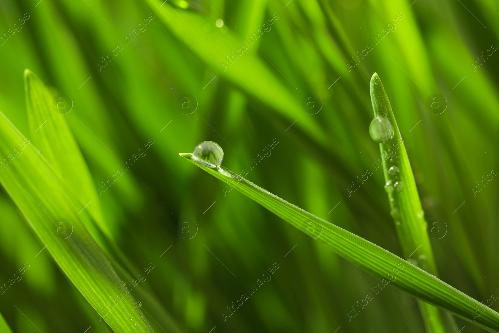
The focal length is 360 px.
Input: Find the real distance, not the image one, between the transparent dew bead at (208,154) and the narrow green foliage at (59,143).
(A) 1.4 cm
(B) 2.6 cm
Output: A
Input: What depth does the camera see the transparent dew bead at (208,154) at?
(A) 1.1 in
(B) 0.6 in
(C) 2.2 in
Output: A
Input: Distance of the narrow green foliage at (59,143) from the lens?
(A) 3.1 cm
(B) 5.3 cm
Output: A
